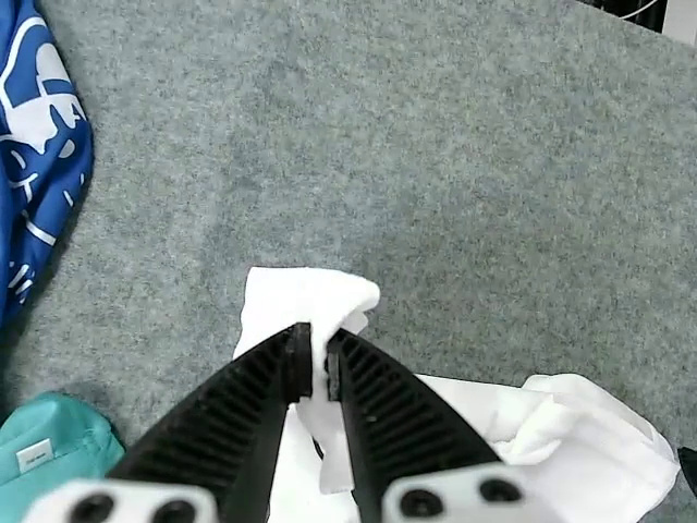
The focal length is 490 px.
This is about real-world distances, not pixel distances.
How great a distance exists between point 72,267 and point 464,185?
0.762 ft

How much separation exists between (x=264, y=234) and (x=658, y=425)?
10.22 inches

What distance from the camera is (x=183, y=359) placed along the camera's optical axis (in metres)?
0.28

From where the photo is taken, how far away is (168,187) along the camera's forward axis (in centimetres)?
28.7

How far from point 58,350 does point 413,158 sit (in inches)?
9.05

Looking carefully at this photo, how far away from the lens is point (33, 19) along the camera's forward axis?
0.28 meters

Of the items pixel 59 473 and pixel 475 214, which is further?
pixel 475 214

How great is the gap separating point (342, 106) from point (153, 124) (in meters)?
0.11

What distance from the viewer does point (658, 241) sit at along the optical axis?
12.12 inches

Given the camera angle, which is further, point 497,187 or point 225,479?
point 497,187

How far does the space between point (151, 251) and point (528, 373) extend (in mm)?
230

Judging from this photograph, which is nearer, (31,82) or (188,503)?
(188,503)

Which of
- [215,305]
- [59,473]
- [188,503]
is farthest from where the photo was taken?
[215,305]

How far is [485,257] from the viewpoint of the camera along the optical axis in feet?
0.98

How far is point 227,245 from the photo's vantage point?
11.27 inches

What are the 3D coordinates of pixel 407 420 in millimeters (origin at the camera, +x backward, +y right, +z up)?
(-93, 14, -31)

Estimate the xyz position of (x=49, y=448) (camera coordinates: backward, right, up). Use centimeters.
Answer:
(-23.6, -13.5, -9.1)

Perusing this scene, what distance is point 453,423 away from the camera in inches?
3.58

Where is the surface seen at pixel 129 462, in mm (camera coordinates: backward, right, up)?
(-83, -34, -34)

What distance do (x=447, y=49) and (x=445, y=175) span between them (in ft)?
0.26

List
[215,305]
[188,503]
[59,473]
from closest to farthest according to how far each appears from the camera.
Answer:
[188,503]
[59,473]
[215,305]

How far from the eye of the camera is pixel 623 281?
303mm

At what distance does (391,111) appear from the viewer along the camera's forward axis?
0.30 metres
